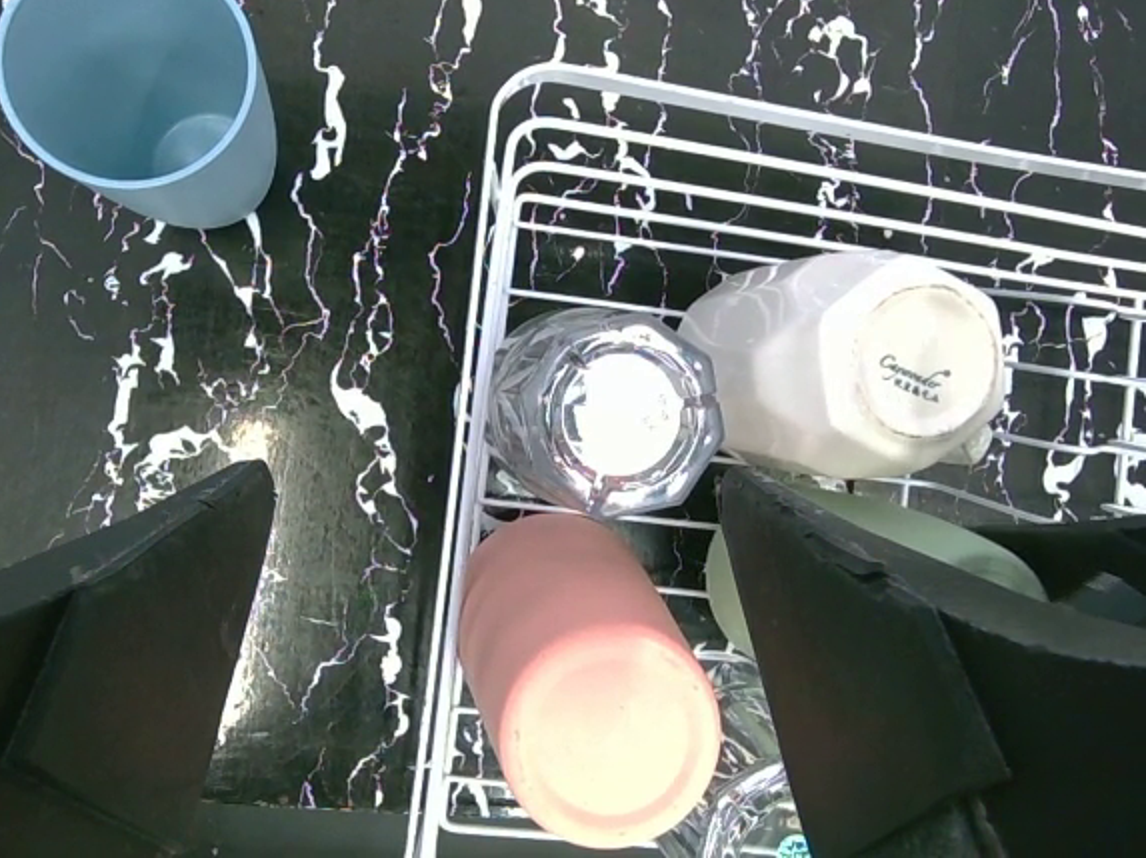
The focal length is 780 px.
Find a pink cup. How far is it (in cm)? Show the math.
Pixel: (593, 693)
Edges: (486, 728), (679, 632)
Size in pixels = sqrt((679 - 486)**2 + (728 - 632)**2) = 216 px
Actual size ~ 5.9 cm
Depth = focal length * actual size / size in pixels = 780 * 5.9 / 216 = 21.3 cm
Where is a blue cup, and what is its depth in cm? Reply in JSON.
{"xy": [131, 83], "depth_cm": 29.8}
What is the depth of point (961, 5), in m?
0.388
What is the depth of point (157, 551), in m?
0.101
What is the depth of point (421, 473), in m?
0.346
